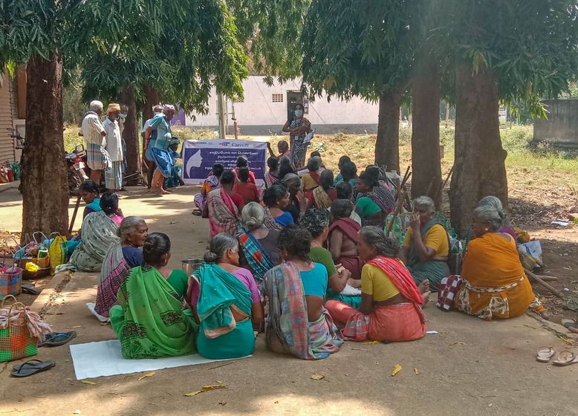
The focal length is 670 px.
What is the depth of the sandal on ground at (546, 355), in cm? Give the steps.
Endpoints: (536, 354), (555, 354)
True span ≈ 14.1 cm
Span in pixels = 555 - 536 = 19 px
Distance from the camera = focal length × true span / span in pixels = 670 × 14.1 / 19 = 497.2 cm
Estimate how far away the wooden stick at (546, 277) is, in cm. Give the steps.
Endpoints: (538, 277), (557, 277)
True span ≈ 22.1 cm
Span in pixels = 557 - 538 = 19 px
Distance from the camera = focal length × true span / span in pixels = 670 × 22.1 / 19 = 779.3 cm
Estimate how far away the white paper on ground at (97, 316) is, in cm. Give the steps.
Endpoints: (87, 302), (108, 322)
True span ≈ 26.1 cm
Span in pixels = √((108 - 87)² + (322 - 302)²) = 29 px
Distance from the camera = focal length × true span / span in pixels = 670 × 26.1 / 29 = 603.0 cm
